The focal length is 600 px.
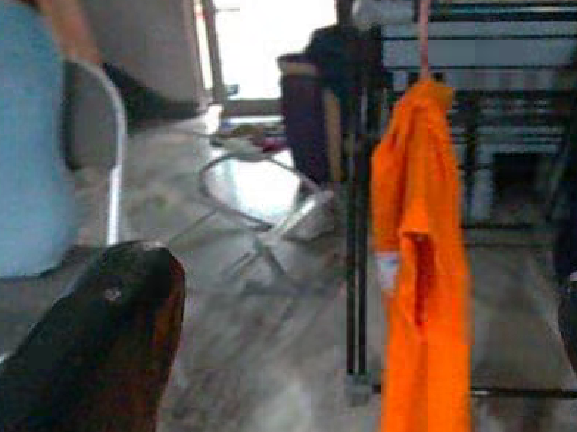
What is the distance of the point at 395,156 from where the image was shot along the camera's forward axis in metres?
0.60

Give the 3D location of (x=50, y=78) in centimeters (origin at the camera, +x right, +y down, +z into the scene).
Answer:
(-36.6, -21.3, 97.8)

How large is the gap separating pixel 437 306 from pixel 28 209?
2.205ft

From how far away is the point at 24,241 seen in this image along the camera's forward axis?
97.5cm

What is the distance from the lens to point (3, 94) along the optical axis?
3.173 ft

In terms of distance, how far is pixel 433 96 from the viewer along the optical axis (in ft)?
1.93

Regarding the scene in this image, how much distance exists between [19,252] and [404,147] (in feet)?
2.20

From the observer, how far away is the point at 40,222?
0.97 m

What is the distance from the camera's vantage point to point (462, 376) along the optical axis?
0.61 m

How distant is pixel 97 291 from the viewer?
0.08 m

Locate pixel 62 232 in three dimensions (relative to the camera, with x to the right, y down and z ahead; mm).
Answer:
(-359, 28, 993)

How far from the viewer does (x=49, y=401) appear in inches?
2.50

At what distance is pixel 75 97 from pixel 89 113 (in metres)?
0.03

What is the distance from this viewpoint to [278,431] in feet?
3.83

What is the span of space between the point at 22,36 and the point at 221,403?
2.516 feet

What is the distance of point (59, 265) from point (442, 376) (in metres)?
0.68

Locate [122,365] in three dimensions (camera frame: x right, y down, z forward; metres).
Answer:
(-0.020, 0.018, 0.075)
